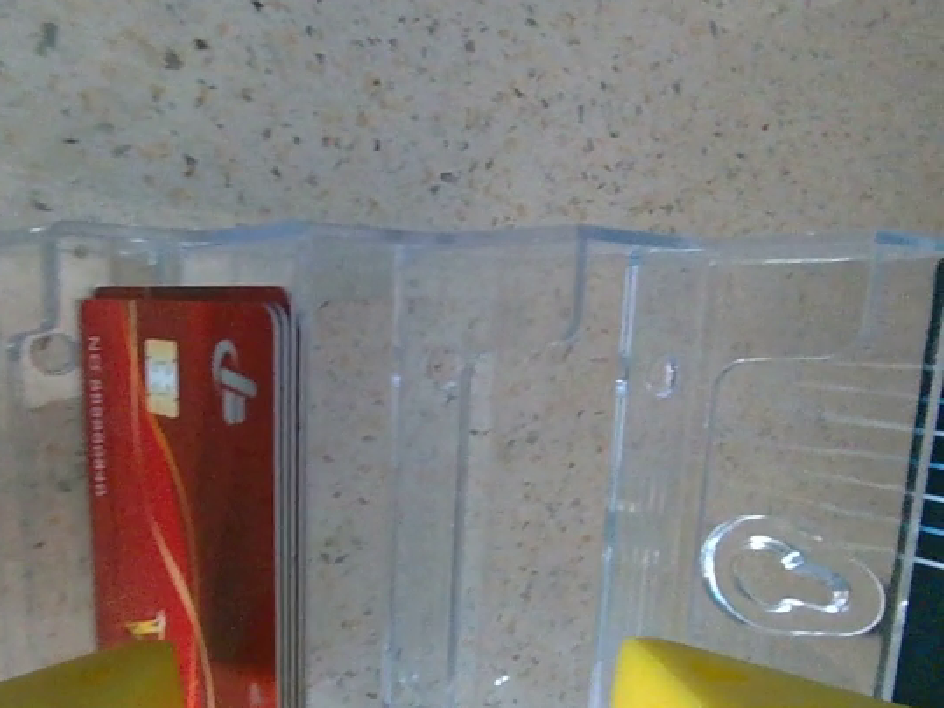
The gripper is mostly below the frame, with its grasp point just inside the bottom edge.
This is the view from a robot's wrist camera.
- Should the TCP slide left or right to align with the red credit card?
= left
- how far ahead along the gripper direction is the red credit card
Use centimeters. Leave out the unit.
= 1.8
